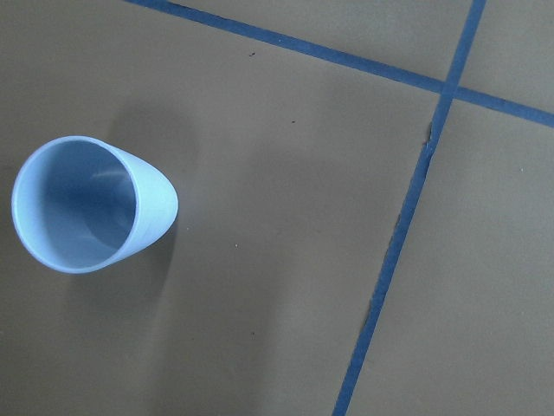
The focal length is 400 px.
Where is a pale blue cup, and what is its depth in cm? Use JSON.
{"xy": [91, 204], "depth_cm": 30.9}
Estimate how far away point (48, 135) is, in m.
0.338
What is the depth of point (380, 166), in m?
0.318
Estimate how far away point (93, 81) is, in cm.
33.5
